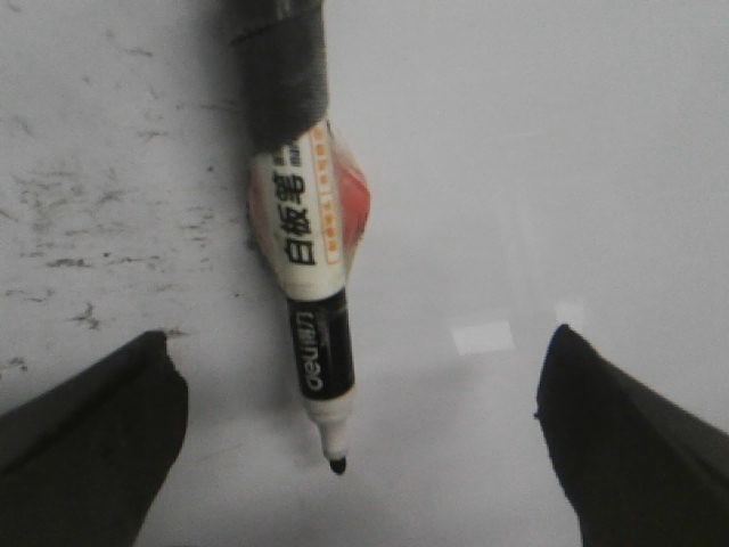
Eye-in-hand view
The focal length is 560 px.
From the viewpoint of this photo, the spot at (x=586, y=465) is 3.8 inches away.
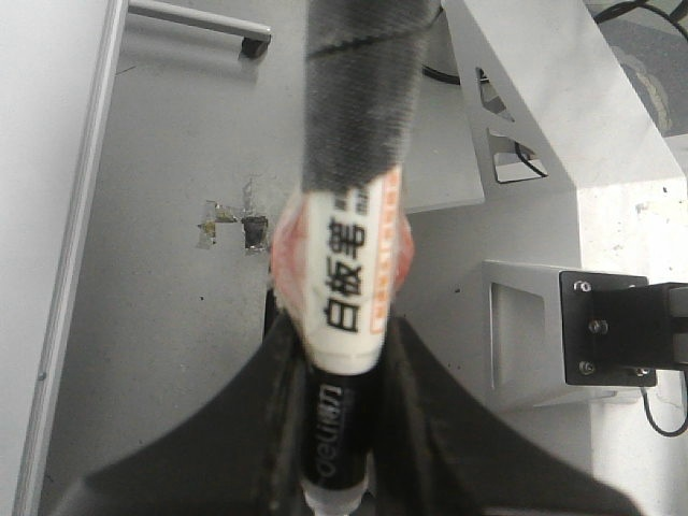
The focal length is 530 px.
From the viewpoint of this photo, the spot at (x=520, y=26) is 16.0 inches away.
